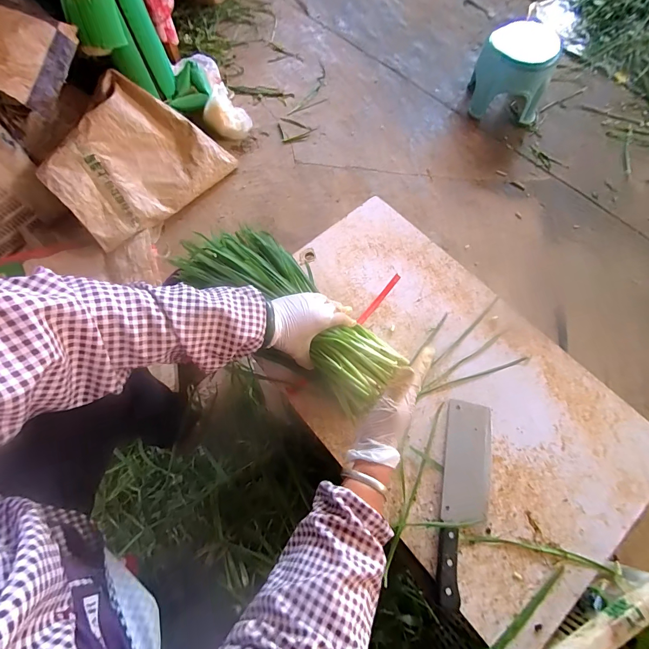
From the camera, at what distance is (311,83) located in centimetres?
142.6

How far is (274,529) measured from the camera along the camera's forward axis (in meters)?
0.563

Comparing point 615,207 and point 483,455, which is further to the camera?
point 615,207

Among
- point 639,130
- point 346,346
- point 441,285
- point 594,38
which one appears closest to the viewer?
point 346,346

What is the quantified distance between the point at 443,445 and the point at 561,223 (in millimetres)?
946

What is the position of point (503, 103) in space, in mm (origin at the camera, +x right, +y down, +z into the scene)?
(693, -856, 1309)

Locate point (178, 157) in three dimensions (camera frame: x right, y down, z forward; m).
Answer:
(-0.458, -0.522, 1.060)

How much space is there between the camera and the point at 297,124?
4.221 ft

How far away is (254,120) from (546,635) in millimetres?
1571

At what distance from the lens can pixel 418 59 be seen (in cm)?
145.0

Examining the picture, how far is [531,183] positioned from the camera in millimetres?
1147

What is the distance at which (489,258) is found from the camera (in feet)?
3.361

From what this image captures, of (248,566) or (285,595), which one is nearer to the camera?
(285,595)

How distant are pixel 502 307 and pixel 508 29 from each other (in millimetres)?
1207

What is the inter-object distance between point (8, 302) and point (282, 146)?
1.173 meters

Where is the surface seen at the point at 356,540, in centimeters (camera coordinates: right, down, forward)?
(3.3, 22.5, 35.2)

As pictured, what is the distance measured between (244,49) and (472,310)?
161.2 cm

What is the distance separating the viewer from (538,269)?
3.264 ft

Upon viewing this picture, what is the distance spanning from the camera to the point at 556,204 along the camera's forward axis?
1111 millimetres

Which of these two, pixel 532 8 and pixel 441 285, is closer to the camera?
pixel 441 285

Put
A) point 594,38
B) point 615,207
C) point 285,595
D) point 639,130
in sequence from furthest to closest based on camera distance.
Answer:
1. point 594,38
2. point 639,130
3. point 615,207
4. point 285,595

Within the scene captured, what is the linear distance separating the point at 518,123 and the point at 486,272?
68.3 centimetres

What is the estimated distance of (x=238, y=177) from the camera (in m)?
1.180
